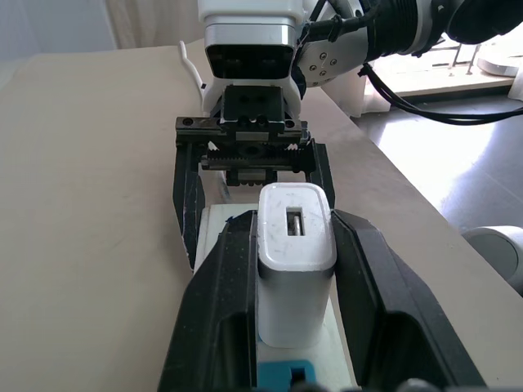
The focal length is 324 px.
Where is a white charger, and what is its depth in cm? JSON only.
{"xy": [293, 269], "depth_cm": 8.4}
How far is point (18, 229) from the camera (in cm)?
20.7
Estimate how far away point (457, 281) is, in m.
0.174
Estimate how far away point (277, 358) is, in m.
0.108
